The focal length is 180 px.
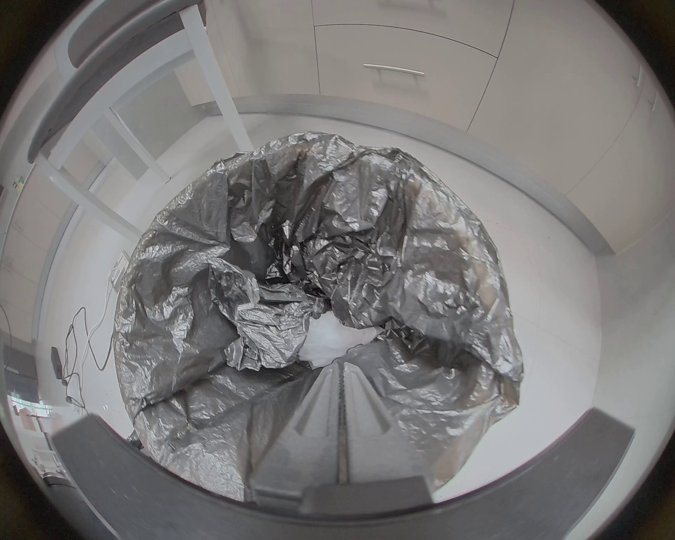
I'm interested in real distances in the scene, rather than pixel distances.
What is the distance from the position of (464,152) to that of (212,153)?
0.886 metres

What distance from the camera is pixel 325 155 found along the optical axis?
10.7cm

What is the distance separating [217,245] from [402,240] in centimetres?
14.0

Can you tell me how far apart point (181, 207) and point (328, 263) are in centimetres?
12.6

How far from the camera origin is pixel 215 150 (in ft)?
1.753

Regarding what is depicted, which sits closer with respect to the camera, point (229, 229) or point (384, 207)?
point (384, 207)

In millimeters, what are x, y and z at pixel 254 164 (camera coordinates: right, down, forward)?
(-59, -75, 111)

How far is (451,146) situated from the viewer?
17.85 inches

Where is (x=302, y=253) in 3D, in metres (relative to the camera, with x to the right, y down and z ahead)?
(-0.033, -0.016, 0.171)

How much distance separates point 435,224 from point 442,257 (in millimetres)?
18

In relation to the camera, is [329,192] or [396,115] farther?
[396,115]

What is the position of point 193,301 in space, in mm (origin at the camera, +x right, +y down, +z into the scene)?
(-120, 26, 126)

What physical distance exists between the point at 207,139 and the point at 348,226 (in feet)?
3.030

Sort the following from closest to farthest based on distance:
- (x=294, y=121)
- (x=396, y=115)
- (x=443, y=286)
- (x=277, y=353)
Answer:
(x=443, y=286), (x=277, y=353), (x=396, y=115), (x=294, y=121)

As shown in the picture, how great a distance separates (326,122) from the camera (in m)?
0.553

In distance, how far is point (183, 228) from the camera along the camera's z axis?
0.107 meters

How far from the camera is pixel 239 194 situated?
0.123 m

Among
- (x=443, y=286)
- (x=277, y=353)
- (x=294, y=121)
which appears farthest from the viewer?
(x=294, y=121)

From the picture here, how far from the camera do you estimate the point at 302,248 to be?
0.549ft

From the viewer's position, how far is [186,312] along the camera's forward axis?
11.7 centimetres

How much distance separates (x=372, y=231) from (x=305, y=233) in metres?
0.061

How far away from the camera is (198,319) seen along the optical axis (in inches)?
4.94

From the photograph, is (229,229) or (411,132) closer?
(229,229)
